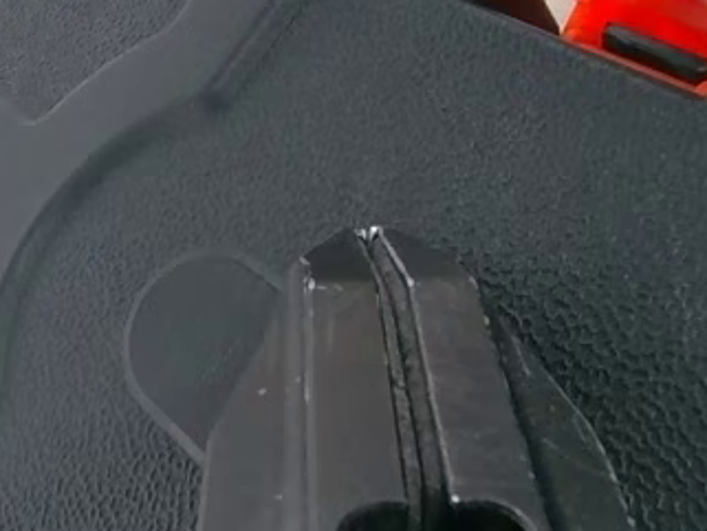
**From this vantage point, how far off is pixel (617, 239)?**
It's 97 millimeters away.

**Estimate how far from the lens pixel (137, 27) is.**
About 134 millimeters from the camera.

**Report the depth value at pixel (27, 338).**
Its depth is about 117 millimeters.

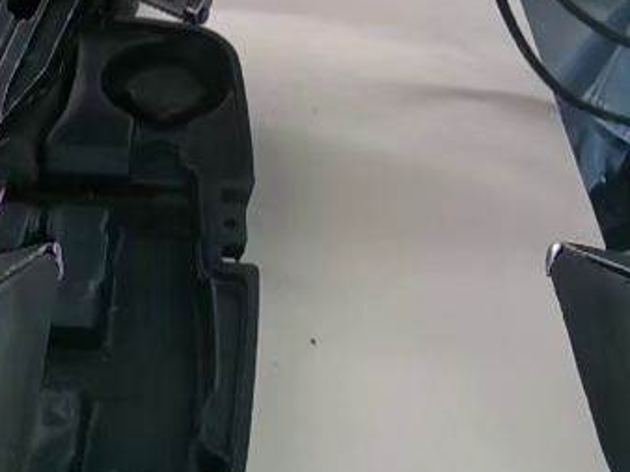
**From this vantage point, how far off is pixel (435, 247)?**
It's 309 millimeters away.

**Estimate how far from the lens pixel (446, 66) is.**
About 390 millimeters from the camera.

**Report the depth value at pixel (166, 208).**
Its depth is about 285 millimeters.

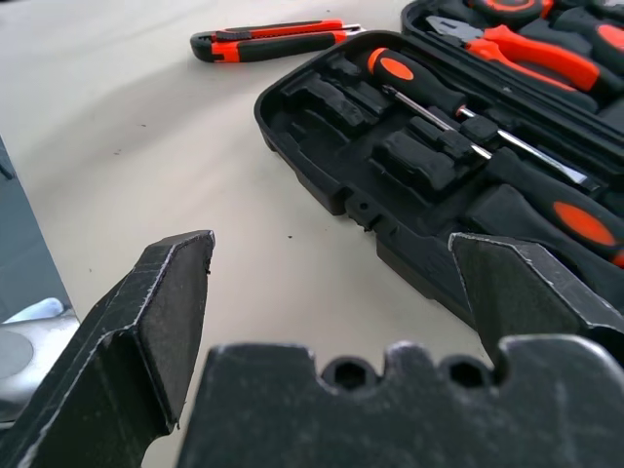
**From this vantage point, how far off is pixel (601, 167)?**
It's 223 millimeters away.

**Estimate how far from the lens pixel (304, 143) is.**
About 262 millimeters from the camera.

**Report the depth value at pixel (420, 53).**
Its depth is about 284 millimeters.

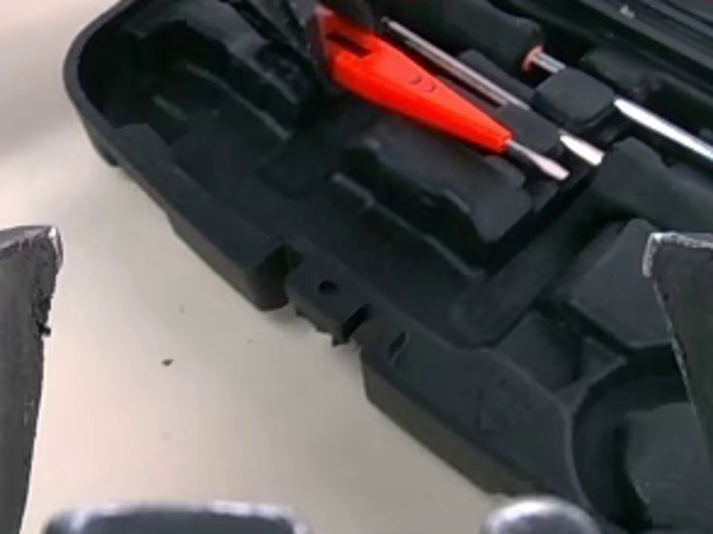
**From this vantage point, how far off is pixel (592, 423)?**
It's 223 millimeters away.

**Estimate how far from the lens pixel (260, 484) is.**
About 230 millimeters from the camera.

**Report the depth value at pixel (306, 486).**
Its depth is about 230 millimeters.

